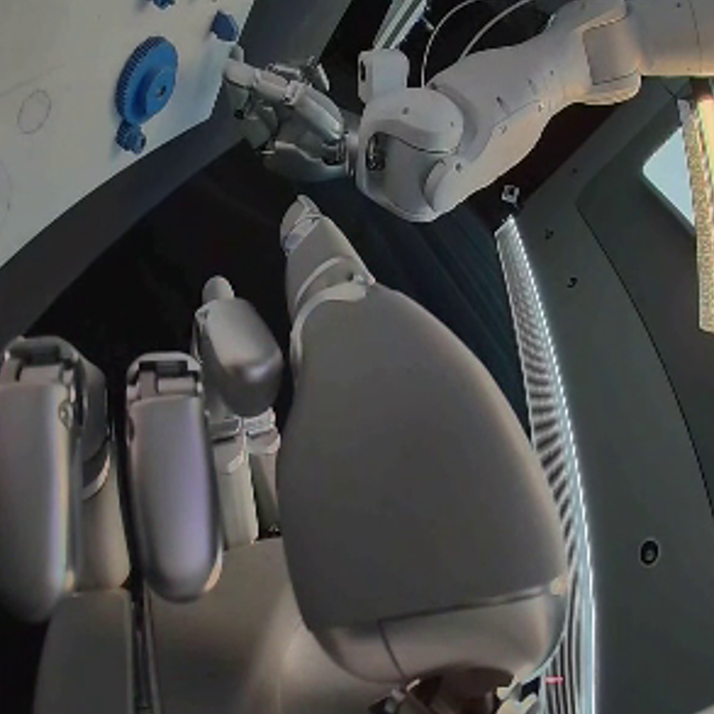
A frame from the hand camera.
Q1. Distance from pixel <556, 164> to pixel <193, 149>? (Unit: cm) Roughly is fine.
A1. Around 317 centimeters.

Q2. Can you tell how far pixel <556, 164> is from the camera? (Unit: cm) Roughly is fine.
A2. It's roughly 251 centimeters from the lens.

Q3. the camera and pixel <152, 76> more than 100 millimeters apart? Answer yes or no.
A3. Yes.

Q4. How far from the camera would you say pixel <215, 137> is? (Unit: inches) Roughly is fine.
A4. Estimated at 17 inches.

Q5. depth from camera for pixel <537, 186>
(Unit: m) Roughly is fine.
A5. The camera is 2.66 meters from pixel <537, 186>.

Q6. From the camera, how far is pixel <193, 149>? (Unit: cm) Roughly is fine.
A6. 38 centimeters.

